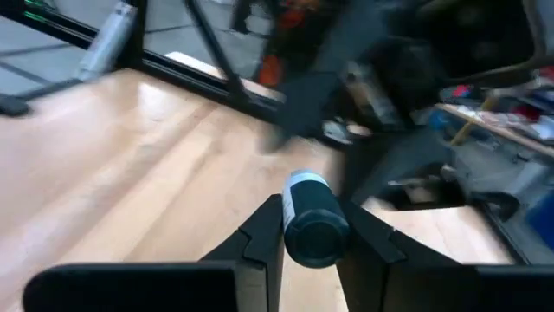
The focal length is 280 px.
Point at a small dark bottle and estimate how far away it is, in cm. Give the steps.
Pixel: (313, 227)
Edges: (283, 220), (345, 217)
Span in pixels = √((345 − 283)² + (220 − 217)²) = 62 px
Real span ≈ 1.8 cm
Distance from the camera = focal length × real span ÷ span in pixels = 280 × 1.8 ÷ 62 = 8.1 cm
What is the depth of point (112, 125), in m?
0.366
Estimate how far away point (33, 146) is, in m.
0.291
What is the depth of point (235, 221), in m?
0.304
